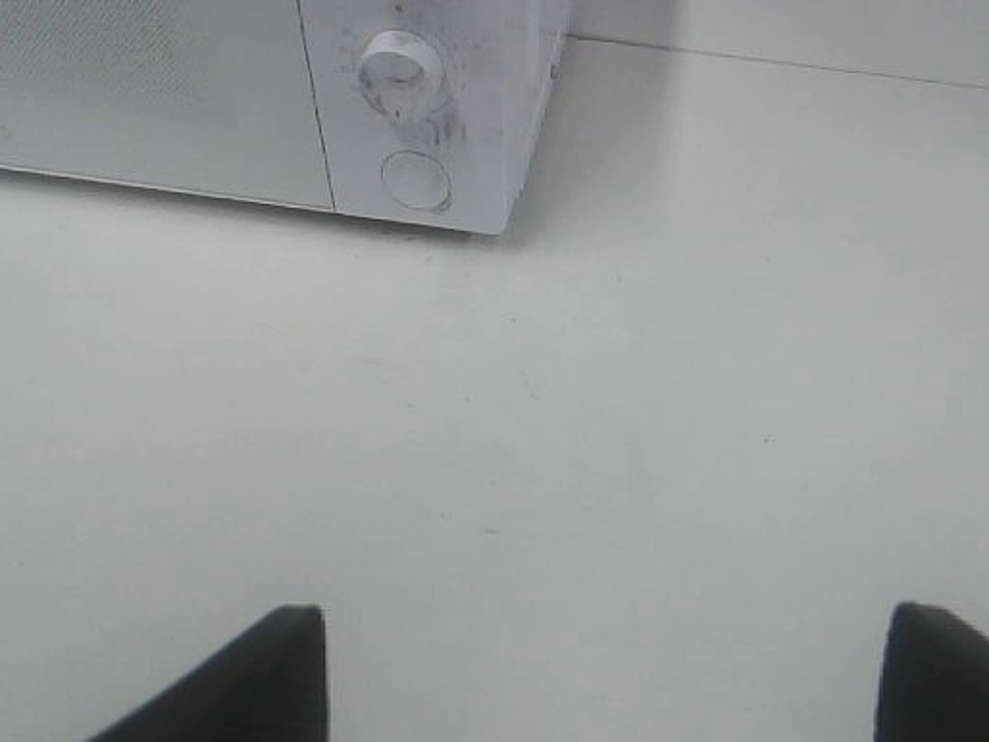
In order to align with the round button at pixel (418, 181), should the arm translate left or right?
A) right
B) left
B
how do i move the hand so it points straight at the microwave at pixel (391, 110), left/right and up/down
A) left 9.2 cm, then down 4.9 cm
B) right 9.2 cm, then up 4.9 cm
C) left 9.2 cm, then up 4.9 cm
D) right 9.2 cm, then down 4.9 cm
C
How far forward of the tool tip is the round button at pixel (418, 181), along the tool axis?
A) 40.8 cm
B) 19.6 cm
A
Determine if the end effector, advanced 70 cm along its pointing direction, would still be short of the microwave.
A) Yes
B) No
B
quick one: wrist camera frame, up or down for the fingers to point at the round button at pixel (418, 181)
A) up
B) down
A
